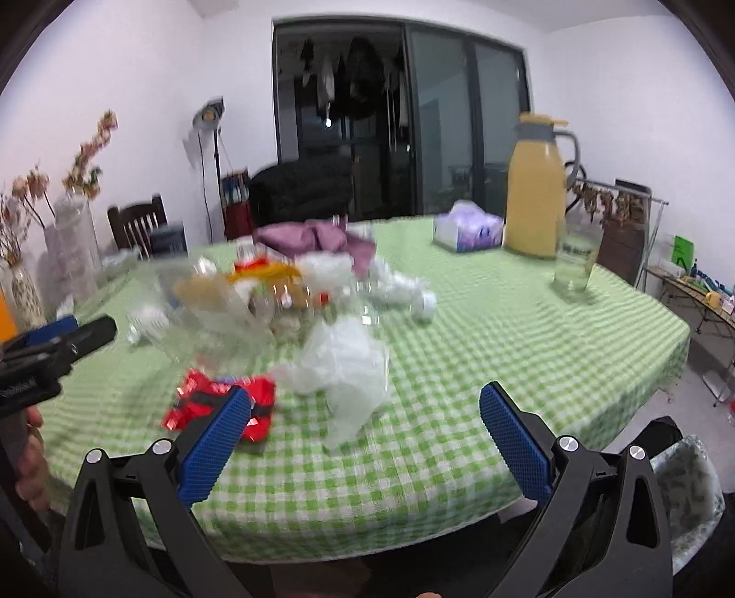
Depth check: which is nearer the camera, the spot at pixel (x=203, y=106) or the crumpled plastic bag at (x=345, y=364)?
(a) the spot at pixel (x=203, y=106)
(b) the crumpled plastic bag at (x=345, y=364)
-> (b)
